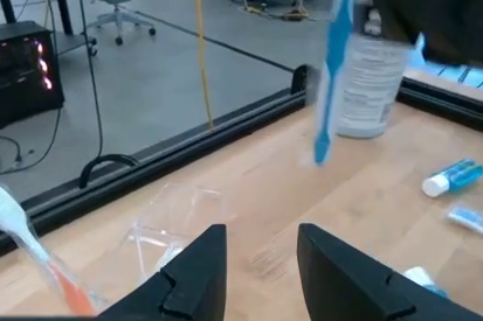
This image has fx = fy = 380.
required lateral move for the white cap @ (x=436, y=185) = Right.
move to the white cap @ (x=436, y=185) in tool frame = Right: 9.4 in; down: 4.4 in; forward: 12.4 in.
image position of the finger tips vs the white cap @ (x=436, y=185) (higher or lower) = Lower.
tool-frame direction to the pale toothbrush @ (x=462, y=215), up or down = Down.
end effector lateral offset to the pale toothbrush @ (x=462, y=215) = Right: 10.1 in.
